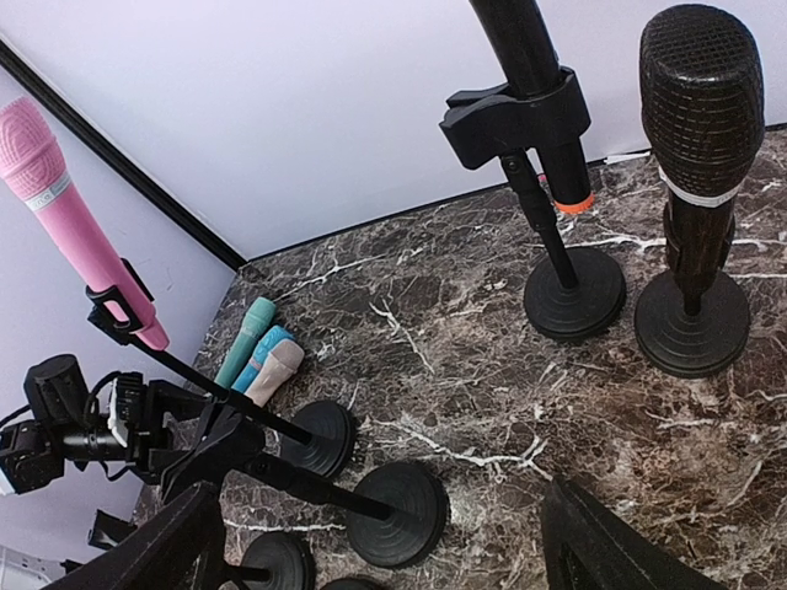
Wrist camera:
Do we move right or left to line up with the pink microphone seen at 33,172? left
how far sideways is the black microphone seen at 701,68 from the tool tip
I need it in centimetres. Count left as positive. -8.4
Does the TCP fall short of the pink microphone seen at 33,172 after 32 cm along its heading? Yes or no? No.
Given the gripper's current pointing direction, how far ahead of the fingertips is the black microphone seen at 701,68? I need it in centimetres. 3.4
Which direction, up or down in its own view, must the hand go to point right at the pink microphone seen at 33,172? up
